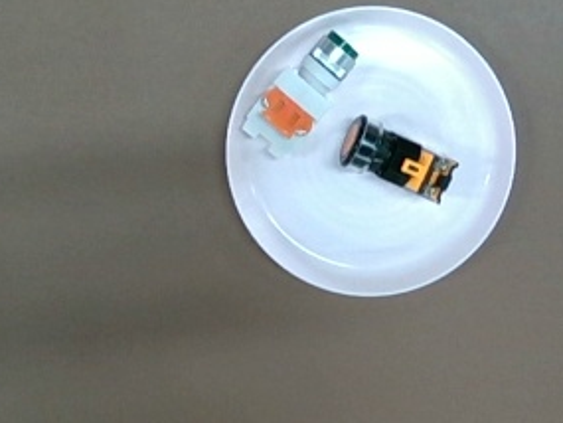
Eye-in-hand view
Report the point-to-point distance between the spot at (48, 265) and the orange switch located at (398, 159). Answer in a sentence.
They're about 247 mm apart.

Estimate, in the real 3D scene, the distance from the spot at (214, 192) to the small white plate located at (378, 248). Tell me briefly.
115 mm

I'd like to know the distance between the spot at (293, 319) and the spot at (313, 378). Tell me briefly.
roughly 45 mm

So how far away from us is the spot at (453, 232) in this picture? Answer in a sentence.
Its depth is about 501 mm.

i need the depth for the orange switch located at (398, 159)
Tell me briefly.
Approximately 467 mm.

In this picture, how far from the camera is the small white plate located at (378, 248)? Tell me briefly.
About 511 mm from the camera.

